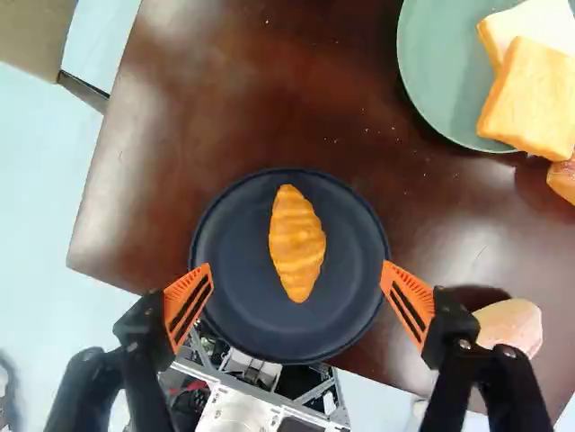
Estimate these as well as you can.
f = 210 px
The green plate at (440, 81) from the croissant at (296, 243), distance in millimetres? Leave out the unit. 263
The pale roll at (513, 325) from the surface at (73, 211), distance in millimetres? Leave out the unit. 1523
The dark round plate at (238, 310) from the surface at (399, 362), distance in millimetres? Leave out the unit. 236
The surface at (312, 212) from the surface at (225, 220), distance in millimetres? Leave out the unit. 112
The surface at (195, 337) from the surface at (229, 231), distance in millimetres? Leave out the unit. 496
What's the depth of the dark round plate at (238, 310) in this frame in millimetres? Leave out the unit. 291
